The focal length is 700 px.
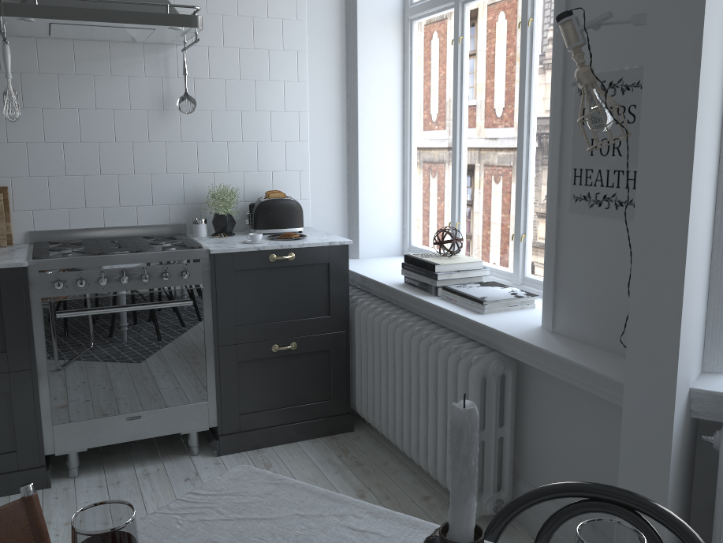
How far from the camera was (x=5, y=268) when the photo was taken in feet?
9.68

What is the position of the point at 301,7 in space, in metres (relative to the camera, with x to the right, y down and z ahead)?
(-0.33, -1.47, 3.90)

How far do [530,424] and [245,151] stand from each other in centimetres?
216

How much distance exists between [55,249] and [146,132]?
79 cm

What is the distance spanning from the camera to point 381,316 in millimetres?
3412

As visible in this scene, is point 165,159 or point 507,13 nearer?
point 507,13

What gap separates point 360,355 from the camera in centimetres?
366

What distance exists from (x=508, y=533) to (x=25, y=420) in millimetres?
2118

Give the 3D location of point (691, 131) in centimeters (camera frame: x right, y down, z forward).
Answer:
(80, -34, 170)

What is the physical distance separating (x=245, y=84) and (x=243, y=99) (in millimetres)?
82

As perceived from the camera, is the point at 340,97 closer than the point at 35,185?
No

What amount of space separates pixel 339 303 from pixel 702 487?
192 centimetres

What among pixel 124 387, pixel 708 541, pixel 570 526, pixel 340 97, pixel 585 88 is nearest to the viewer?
pixel 585 88

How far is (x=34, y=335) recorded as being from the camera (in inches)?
120

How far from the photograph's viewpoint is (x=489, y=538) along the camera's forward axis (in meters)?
1.29

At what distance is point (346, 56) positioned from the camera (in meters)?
4.05

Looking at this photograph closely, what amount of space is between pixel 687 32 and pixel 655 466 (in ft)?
3.65

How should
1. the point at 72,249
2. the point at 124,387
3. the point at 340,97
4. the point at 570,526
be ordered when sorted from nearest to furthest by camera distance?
the point at 570,526, the point at 124,387, the point at 72,249, the point at 340,97

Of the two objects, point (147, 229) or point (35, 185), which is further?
point (147, 229)

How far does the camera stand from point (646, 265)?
181 cm

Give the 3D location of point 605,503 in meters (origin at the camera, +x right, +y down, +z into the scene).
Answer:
(0.44, 0.42, 1.25)

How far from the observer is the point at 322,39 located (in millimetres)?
3979

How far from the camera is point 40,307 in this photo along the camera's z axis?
3040 mm
